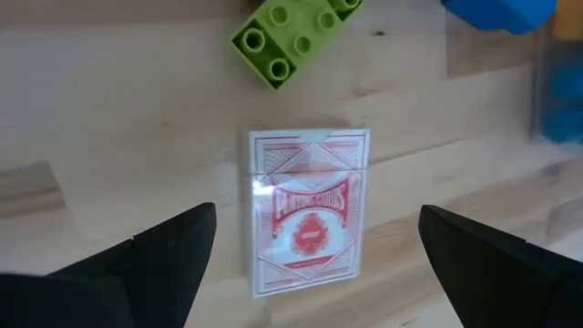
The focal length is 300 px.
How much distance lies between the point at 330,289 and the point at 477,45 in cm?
19.2

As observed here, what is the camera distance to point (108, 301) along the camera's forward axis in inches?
2.13

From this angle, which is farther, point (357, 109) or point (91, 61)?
point (357, 109)

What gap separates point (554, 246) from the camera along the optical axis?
279 mm

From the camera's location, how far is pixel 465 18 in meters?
0.185

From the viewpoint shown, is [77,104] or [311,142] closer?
[77,104]

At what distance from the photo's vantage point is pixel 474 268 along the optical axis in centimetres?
8.0

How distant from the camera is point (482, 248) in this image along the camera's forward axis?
77 millimetres

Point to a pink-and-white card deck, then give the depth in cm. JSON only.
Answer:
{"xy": [310, 210], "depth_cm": 17.9}

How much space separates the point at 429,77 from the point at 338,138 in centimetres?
7.5

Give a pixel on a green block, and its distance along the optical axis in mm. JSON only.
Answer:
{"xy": [291, 33], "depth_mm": 135}

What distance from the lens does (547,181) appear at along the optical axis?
10.00 inches

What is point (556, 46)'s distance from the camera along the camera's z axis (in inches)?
8.11

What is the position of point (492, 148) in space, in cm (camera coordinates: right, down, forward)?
(15.2, -1.4, 22.2)

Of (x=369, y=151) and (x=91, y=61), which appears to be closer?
(x=91, y=61)

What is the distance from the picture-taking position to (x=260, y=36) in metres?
0.129

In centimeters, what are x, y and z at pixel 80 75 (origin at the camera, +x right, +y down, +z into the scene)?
(-9.3, -4.0, 12.9)

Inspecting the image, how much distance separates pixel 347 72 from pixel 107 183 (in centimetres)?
13.9

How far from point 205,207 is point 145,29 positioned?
90 millimetres
